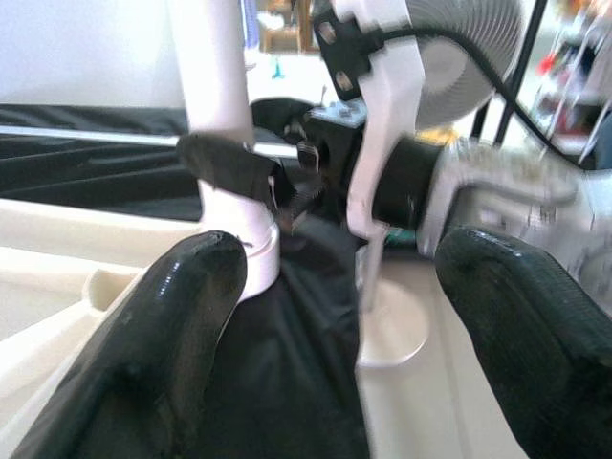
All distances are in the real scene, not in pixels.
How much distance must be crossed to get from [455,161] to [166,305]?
12.6 centimetres

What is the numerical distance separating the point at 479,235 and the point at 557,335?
31mm

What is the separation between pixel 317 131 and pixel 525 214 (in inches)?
3.68

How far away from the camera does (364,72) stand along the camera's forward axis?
14.6cm

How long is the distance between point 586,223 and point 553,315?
0.317 feet

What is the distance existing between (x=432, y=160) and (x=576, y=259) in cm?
6.4

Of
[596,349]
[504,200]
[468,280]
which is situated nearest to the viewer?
[596,349]

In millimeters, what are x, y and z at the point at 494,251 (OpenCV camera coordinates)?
(38, 5, 79)

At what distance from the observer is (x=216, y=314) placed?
3.16 inches

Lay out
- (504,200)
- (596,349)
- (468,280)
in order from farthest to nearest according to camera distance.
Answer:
(504,200), (468,280), (596,349)

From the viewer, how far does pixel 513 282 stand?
7.1 cm

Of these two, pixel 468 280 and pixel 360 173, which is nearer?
pixel 468 280

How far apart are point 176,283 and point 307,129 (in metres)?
0.13

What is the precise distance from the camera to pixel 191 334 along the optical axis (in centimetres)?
6.6

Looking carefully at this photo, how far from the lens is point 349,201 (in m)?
0.18

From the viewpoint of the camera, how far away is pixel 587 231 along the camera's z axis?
0.14 m

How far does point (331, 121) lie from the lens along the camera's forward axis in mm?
174

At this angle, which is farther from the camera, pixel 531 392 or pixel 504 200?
pixel 504 200

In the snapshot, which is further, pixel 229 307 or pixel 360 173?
pixel 360 173

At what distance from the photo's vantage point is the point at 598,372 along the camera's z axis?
5.7cm

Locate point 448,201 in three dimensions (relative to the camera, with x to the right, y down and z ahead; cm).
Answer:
(5.6, -1.1, 15.5)

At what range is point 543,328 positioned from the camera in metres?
0.06

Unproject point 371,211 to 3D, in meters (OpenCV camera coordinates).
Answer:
(0.028, -0.008, 0.175)
